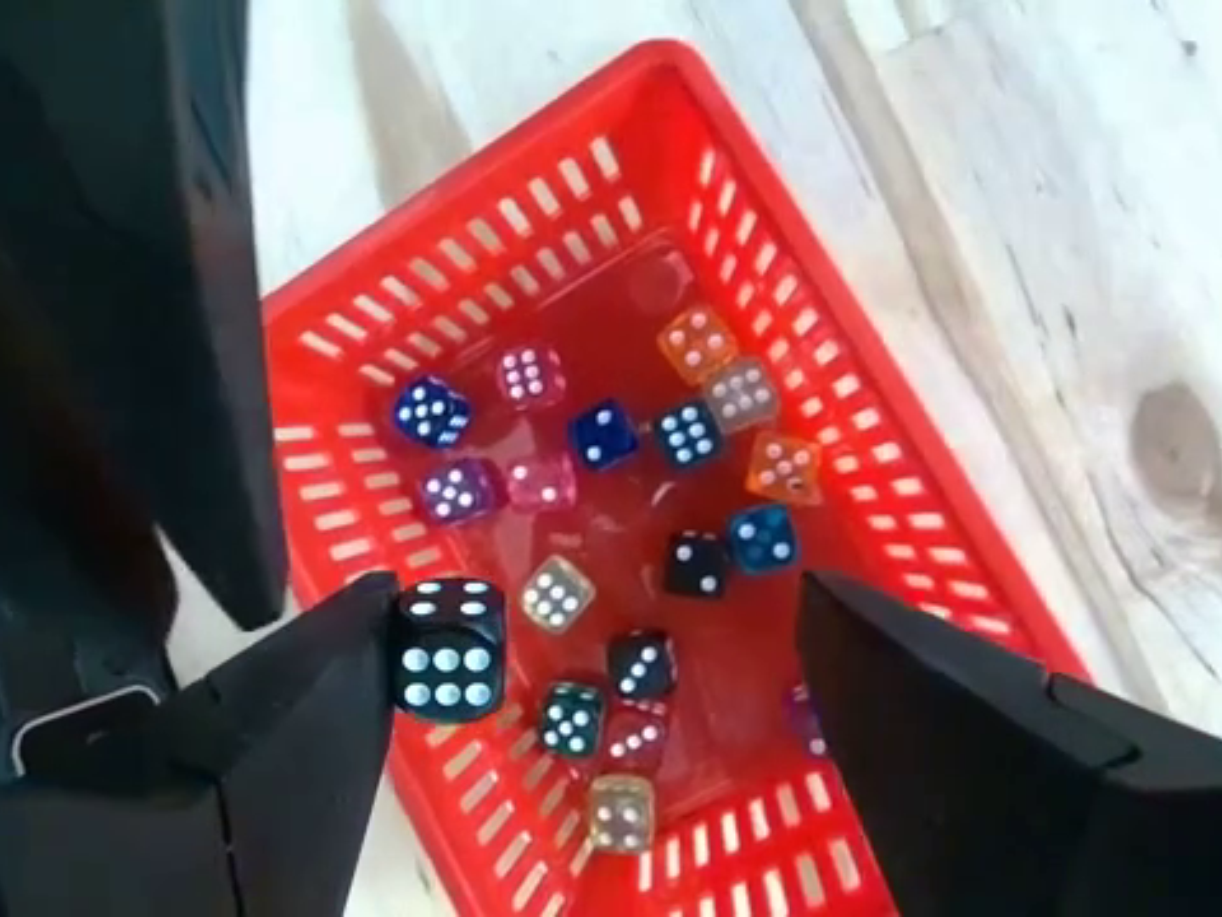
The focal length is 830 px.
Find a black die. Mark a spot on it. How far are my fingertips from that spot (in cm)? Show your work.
Where the fingertips would meet: at (613, 599), depth ~ 10.9 cm
Black die: at (446, 635), depth ~ 10.0 cm
Ahead = object depth - fingertip depth = 10.0 - 10.9 = -0.9 cm
Right of the fingertips ~ -2.1 cm
Down from the fingertips ~ 0.3 cm
Distance = sqrt(ahead**2 + right**2 + down**2) = sqrt((-0.9)**2 + (-2.1)**2 + 0.3**2) = 2.3 cm
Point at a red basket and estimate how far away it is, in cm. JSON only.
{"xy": [614, 217], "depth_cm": 18.5}
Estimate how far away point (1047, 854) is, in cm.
6.2
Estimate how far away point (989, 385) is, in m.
0.184
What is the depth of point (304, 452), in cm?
17.9
